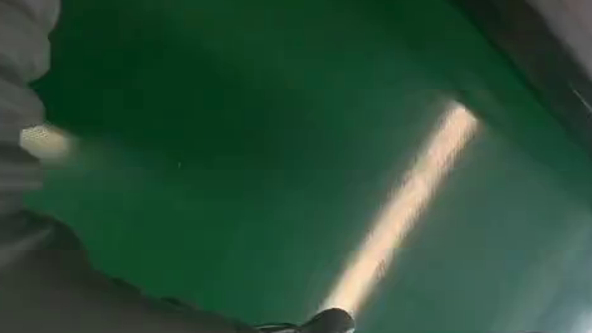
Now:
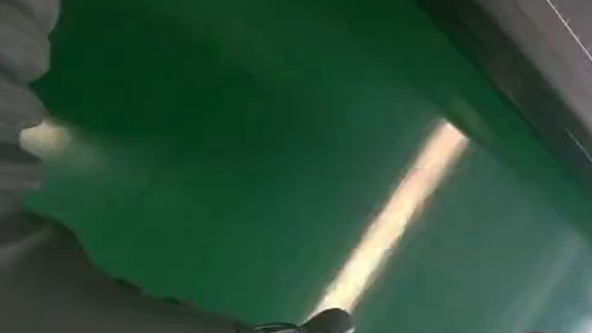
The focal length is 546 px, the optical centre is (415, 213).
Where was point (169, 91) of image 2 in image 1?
[190, 68]
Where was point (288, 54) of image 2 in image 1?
[308, 31]
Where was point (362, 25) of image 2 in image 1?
[380, 1]
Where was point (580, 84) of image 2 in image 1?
out of view
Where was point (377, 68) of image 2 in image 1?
[396, 45]
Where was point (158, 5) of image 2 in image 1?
out of view
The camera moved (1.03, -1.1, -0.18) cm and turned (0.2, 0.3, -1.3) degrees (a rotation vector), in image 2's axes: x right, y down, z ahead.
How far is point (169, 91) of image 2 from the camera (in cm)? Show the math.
In image 1: (190, 68)
Lens distortion: small
Corrected for the turn = (190, 68) rotated by (-0.2, -0.3, 1.3) degrees = (190, 65)
Shift in y = 65 − 91 = -26 px
Pixels from centre = 65 − 213 = -148 px
Depth = (focal length × move down − pixels from centre × move ahead) ÷ shift = (546 × (-1.1) − (-148) × (-0.18)) ÷ (-26) = (-600.6 − 26.64) ÷ (-26) = -627.24 ÷ (-26) = 24.1 cm
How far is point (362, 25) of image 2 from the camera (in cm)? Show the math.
In image 1: (380, 1)
Lens distortion: small
Corrected for the turn = (380, 1) rotated by (-0.2, -0.3, 1.3) degrees = (382, 2)
Shift in y = 2 − 25 = -23 px
Pixels from centre = 2 − 213 = -211 px
Depth = (focal length × move down − pixels from centre × move ahead) ÷ shift = (546 × (-1.1) − (-211) × (-0.18)) ÷ (-23) = (-600.6 − 37.98) ÷ (-23) = -638.58 ÷ (-23) = 27.8 cm
